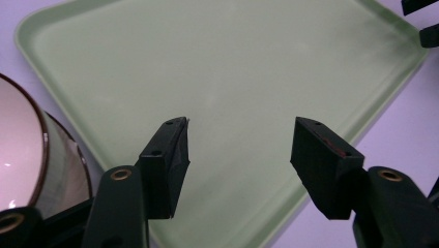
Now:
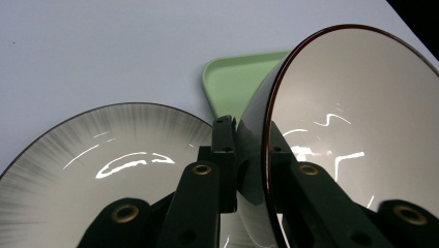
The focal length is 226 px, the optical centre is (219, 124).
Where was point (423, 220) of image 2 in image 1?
on the gripper
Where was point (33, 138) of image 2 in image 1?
out of view
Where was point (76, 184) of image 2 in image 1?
out of view
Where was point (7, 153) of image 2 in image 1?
out of view
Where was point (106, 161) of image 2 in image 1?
out of view
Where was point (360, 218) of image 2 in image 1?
on the gripper
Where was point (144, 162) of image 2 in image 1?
out of view
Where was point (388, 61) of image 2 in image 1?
out of view
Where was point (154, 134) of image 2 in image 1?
out of view
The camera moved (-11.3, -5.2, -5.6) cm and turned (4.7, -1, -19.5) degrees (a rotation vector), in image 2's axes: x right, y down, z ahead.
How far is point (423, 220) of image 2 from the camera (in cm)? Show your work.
Match in image 1: it moves with the camera, so can't triangulate
Estimated depth ~ 5.6 cm
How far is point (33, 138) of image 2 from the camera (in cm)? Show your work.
Match in image 1: out of view, so can't triangulate
Estimated depth ~ 18.1 cm
